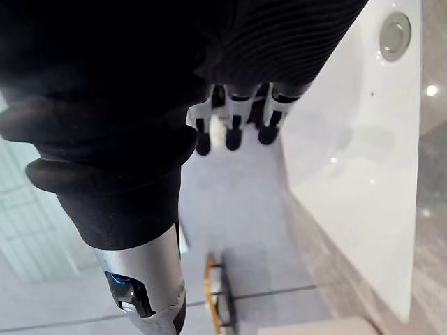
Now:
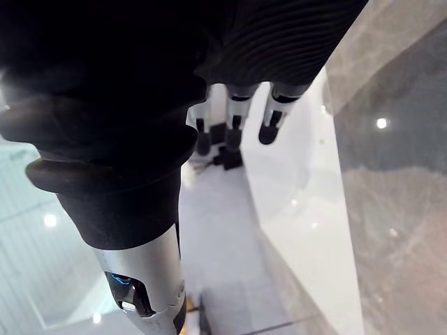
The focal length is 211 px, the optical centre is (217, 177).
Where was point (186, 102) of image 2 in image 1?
on the gripper
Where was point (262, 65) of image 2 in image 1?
on the gripper
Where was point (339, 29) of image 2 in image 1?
on the gripper
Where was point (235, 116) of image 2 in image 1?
on the gripper
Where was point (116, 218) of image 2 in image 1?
on the gripper
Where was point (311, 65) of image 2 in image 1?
on the gripper
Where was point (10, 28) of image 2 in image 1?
on the gripper
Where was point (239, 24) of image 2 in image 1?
on the gripper
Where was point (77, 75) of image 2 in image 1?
on the gripper
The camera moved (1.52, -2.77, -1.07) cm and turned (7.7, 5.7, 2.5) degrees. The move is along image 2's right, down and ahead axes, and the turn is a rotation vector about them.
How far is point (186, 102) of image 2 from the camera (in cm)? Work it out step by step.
Match in image 1: it moves with the camera, so can't triangulate
Depth by eye ~ 5.3 cm
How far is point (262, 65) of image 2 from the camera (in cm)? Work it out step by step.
Match in image 1: it moves with the camera, so can't triangulate
Depth by eye ~ 8.2 cm
